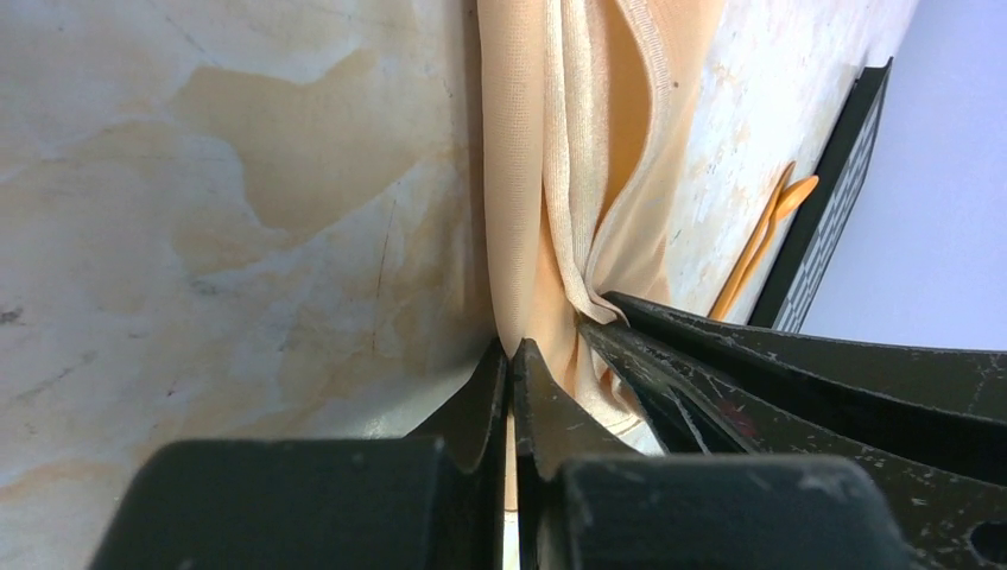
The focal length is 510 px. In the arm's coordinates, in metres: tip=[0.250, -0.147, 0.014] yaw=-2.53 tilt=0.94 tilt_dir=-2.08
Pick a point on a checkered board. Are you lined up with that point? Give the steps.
Checkered board: at (787, 290)
Going straight down, the gripper lands at: (511, 351)
Offset right in the image ≈ 0.384 m
Offset up in the image ≈ -0.144 m, after correcting for the viewing angle (in raw pixels, the point is above the landing spot)
Image right, in the arm's axes = (cos(yaw), sin(yaw)) = (cos(-2.53), sin(-2.53)) = (-0.819, -0.574)
Image up, in the arm's axes = (-sin(yaw), cos(yaw)) = (0.574, -0.819)
Move = offset right · image right + offset up · image up = 0.384 · (-0.819, -0.574) + (-0.144) · (0.574, -0.819) = (-0.397, -0.102) m
Target = tip + move = (0.250, -0.147) + (-0.397, -0.102) = (-0.147, -0.249) m
Length of the move = √((-0.397)² + (-0.102)²) = 0.410 m
Lined up (within 0.02 m)? 0.410 ≥ 0.02, so no
